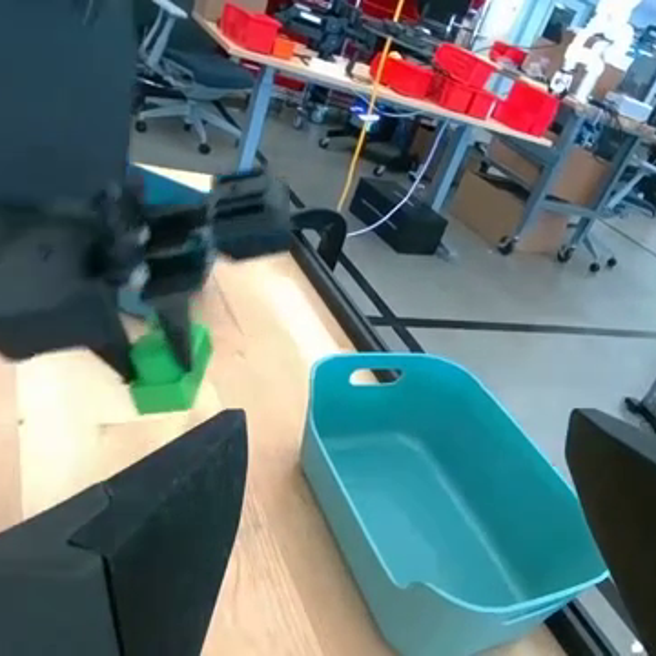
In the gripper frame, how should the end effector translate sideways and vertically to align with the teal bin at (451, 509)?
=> right: 6.2 cm, down: 22.0 cm
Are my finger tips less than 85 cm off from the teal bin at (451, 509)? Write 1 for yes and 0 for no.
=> 1
